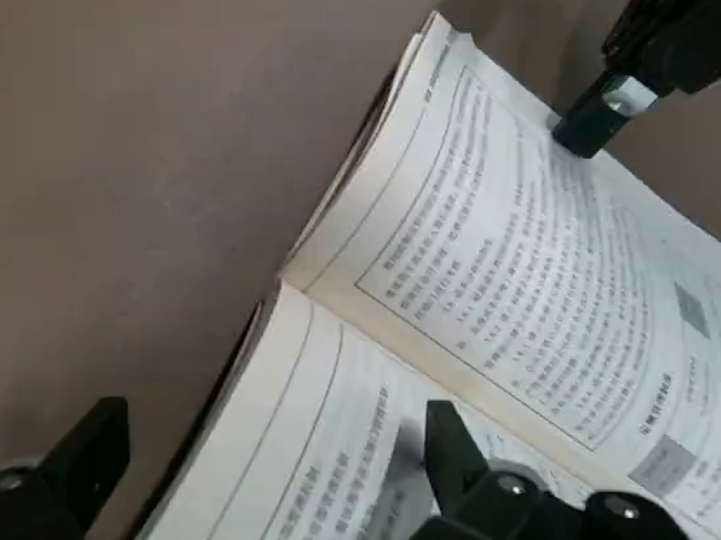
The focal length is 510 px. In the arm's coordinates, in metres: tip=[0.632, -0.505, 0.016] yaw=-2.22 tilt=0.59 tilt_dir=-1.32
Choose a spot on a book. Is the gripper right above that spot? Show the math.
Book: pixel (493, 272)
Where the gripper would land: (280, 407)
Offset right in the image ≈ 0.078 m
Offset up in the image ≈ 0.048 m
Image right, in the arm's axes = (cos(yaw), sin(yaw)) = (cos(-2.22), sin(-2.22)) = (-0.605, -0.797)
Image up, in the arm's axes = (-sin(yaw), cos(yaw)) = (0.797, -0.605)
Move = offset right × image right + offset up × image up = 0.078 × (-0.605, -0.797) + 0.048 × (0.797, -0.605) = (-0.009, -0.091) m
New position = tip + move = (0.632, -0.505) + (-0.009, -0.091) = (0.623, -0.596) m
Distance to move = √((-0.009)² + (-0.091)²) = 0.091 m
Lined up (within 0.02 m)? 0.091 ≥ 0.02, so no
